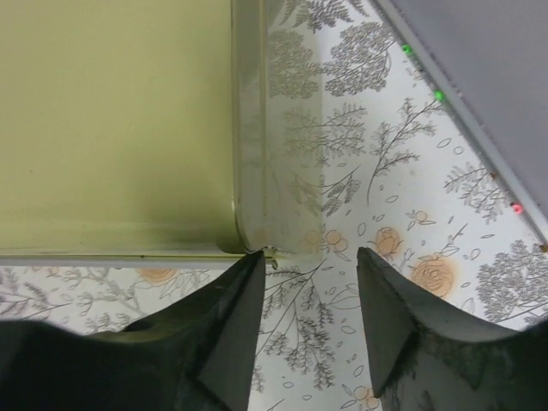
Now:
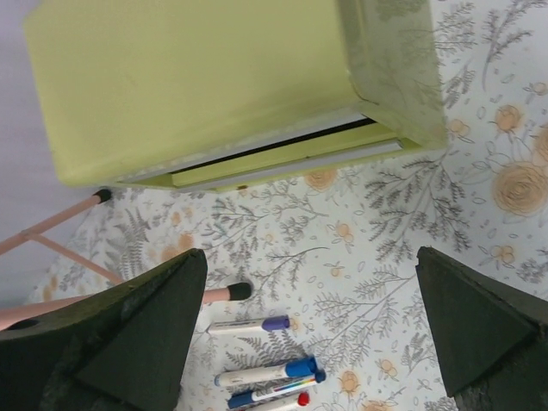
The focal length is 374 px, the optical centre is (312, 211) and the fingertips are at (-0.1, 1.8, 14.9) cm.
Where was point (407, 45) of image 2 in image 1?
[292, 132]
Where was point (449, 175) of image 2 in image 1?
[318, 293]
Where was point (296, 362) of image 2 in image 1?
out of view
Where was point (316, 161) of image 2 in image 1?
[154, 264]
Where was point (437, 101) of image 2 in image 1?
[316, 204]
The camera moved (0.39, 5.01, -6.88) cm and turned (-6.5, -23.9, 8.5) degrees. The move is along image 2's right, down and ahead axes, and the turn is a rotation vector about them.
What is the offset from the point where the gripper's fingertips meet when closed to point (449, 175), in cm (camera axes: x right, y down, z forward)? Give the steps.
Same point in image 1: (318, 293)
Lens distortion: small
Corrected for the turn = (318, 293) rotated by (6.5, 23.9, -8.5) degrees = (493, 241)
Parallax in y = 241 - 175 = 66 px
Pixels from centre = 241 - 211 = 30 px
Depth = (focal length × move down - pixels from centre × move ahead) / parallax = (374 × 5.01 - 30 × (-6.88)) / 66 = (1873.74 - (-206.4)) / 66 = 2080.14 / 66 = 31.5 cm
Right of the camera = (x - centre x) × depth / focal length = (449 - 312) × 31.5 / 374 = 11.5 cm
Down from the camera = (y - centre y) × depth / focal length = (175 - 211) × 31.5 / 374 = -3.0 cm
Offset = (right, down, depth) - fingertips = (11.5, -3.0, 31.5) - (-0.1, 1.8, 14.9) = (11.6, -4.8, 16.6) cm
Between the fingers? no
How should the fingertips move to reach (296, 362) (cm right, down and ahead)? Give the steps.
Same point in image 1: out of view, so can't triangulate
Depth by eye ≈ 38.0 cm
Right of the camera ≈ -1.6 cm
Down from the camera ≈ 15.5 cm
Offset = (right, down, depth) - fingertips = (-1.6, 15.5, 38.0) - (-0.1, 1.8, 14.9) = (-1.5, 13.7, 23.1) cm
Between the fingers? no
